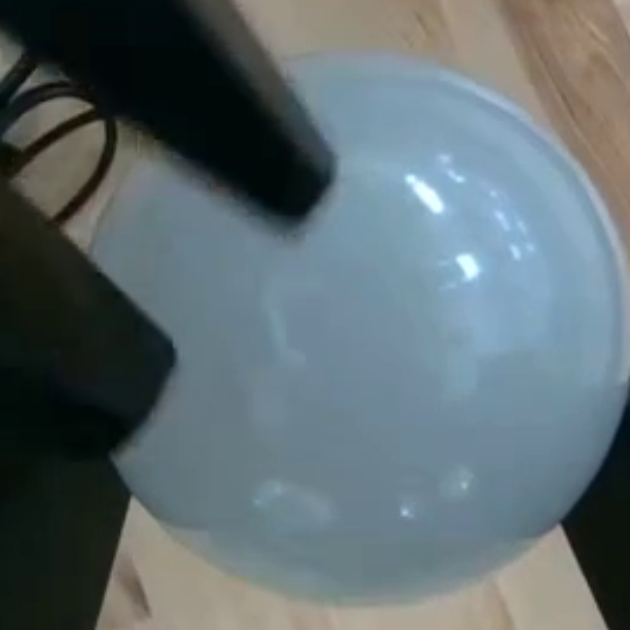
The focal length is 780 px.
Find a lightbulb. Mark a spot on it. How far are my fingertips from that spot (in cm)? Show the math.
Where the fingertips would meet: pixel (358, 372), depth: about 10.9 cm
Lightbulb: pixel (368, 446), depth: about 6.9 cm
Forward = object depth - fingertip depth = 6.9 - 10.9 = -4.0 cm
Right of the fingertips: about -0.3 cm
Down from the fingertips: about 0.0 cm
Total distance = sqrt(forward^2 + right^2 + down^2) = sqrt((-4.0)^2 + (-0.3)^2 + 0.0^2) = 4.0 cm
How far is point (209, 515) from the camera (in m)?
0.072
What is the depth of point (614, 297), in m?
0.077
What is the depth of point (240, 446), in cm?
7.0
